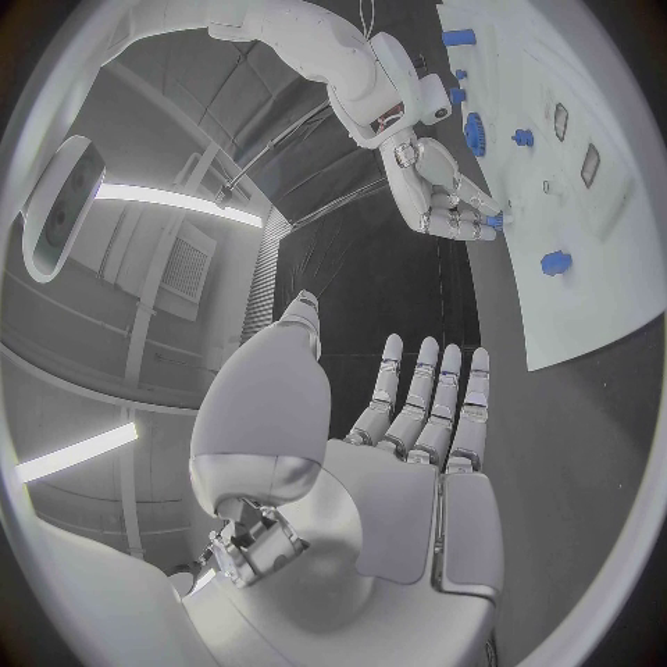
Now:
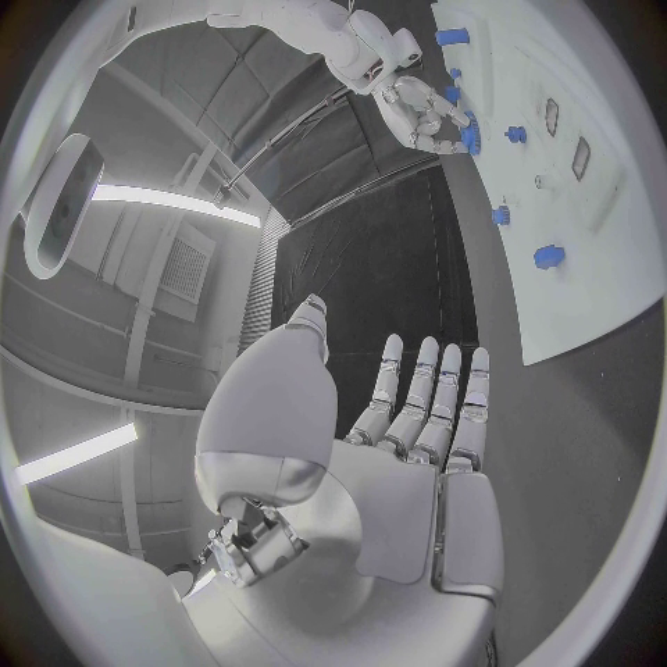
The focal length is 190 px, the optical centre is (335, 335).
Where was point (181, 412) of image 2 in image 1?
[182, 411]
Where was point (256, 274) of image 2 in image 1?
[257, 274]
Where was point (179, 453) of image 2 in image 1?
[180, 453]
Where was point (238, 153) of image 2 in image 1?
[240, 153]
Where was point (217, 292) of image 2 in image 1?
[218, 292]
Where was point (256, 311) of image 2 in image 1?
[257, 311]
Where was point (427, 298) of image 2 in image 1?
[428, 299]
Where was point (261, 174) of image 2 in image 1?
[263, 174]
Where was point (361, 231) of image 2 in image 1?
[363, 232]
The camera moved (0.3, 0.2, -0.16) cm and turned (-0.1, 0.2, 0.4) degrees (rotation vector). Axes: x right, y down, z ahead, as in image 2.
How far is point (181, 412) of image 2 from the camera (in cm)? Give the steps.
Same point in image 1: (182, 411)
Lens distortion: too large to triangulate
Depth ≈ 153.4 cm
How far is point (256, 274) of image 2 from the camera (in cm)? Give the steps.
Same point in image 1: (257, 274)
Lens distortion: too large to triangulate
Depth ≈ 175.6 cm
